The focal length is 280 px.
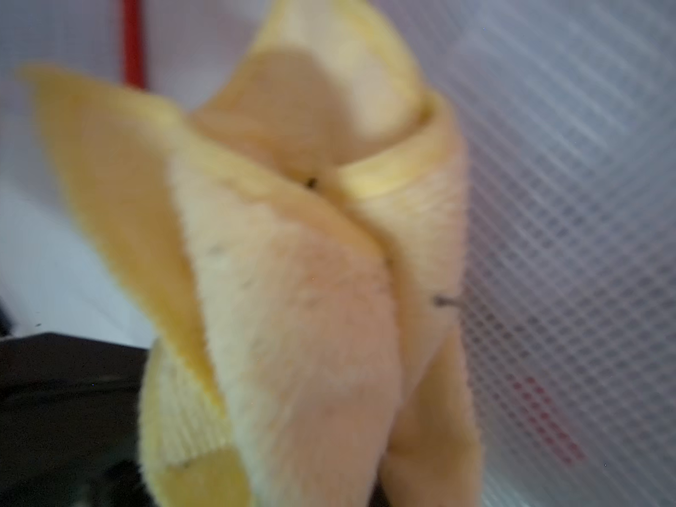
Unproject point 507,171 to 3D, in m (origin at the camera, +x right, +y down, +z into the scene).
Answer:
(0.044, -0.020, 0.073)

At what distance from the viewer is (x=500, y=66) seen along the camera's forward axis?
0.069 meters

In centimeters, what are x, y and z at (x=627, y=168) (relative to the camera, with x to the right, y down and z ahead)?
(6.6, -1.8, 6.3)

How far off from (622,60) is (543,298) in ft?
0.174

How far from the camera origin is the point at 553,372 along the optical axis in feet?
0.261

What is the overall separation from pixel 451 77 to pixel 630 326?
2.88 inches

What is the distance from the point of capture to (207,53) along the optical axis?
0.113m

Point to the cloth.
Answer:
[297, 306]

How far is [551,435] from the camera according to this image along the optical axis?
84mm

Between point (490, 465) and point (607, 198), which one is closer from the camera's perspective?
point (607, 198)

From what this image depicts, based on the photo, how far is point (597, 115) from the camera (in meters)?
0.063

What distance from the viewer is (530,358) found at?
0.268 feet

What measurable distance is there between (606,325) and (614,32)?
0.207 feet

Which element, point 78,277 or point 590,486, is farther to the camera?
point 78,277

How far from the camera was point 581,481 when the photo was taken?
82 mm

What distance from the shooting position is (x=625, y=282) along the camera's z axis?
6.7cm

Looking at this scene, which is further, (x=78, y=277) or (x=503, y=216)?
(x=78, y=277)
